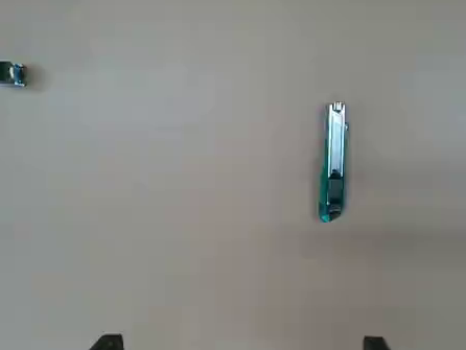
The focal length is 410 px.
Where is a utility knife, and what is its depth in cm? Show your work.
Location: (335, 164)
Opposite edges: (329, 222), (339, 101)
Size in the image = √((339 − 329)² + (222 − 101)²) = 121 px
Physical size ≈ 17.3 cm
Distance = focal length × physical size ÷ size in the image = 410 × 17.3 ÷ 121 = 58.6 cm
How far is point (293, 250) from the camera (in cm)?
61.5
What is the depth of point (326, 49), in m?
0.56
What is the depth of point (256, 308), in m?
0.63
